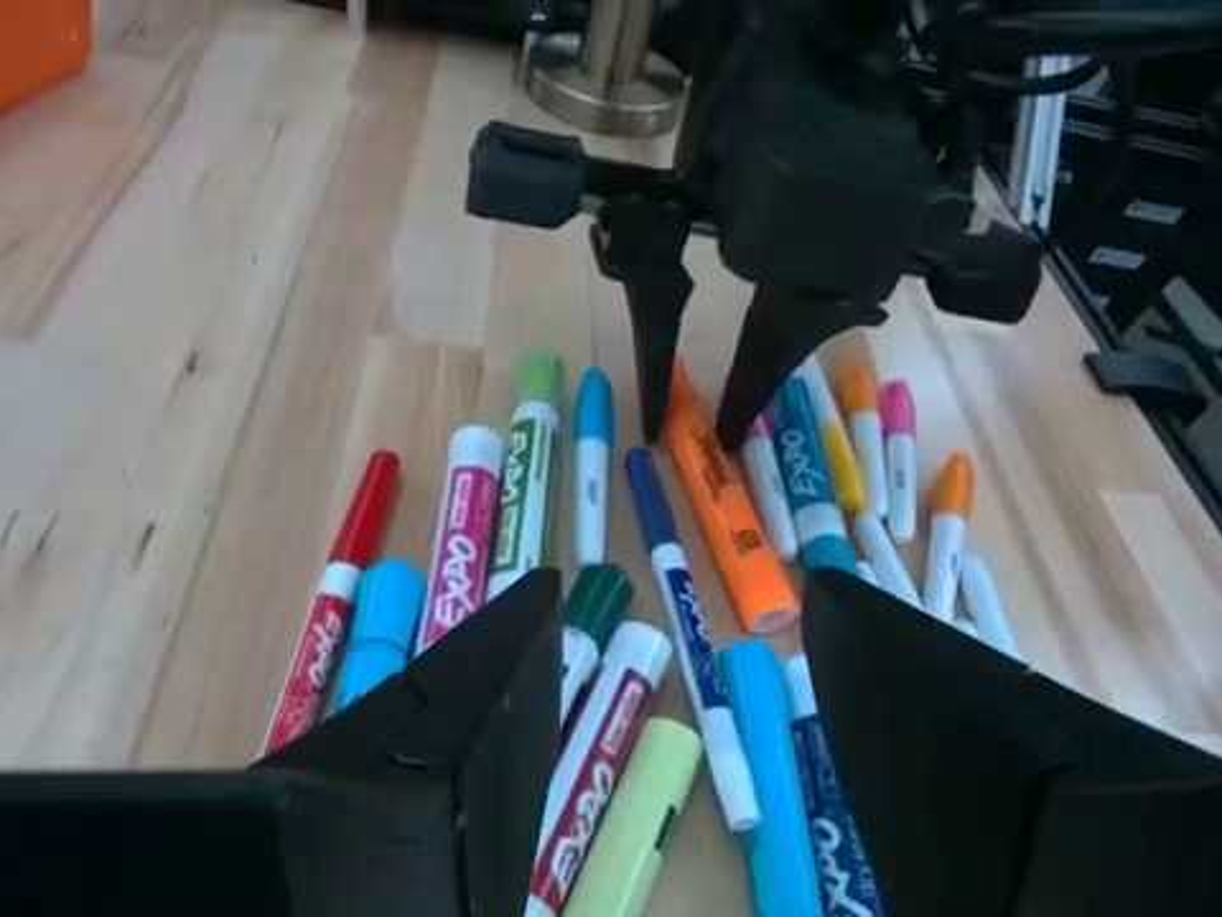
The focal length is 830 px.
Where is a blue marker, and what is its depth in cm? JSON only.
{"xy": [721, 739], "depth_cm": 22.3}
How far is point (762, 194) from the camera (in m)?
0.206
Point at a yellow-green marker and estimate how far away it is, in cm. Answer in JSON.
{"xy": [637, 852], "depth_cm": 20.0}
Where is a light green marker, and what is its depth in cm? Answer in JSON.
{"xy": [523, 538], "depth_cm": 25.1}
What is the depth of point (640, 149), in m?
0.468
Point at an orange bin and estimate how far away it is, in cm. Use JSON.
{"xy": [14, 49], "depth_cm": 35.6}
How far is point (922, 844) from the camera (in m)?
0.076
